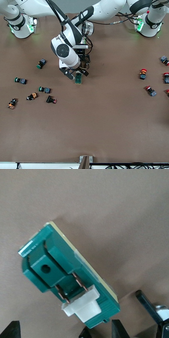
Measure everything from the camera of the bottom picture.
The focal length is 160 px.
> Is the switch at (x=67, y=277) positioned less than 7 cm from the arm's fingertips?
yes
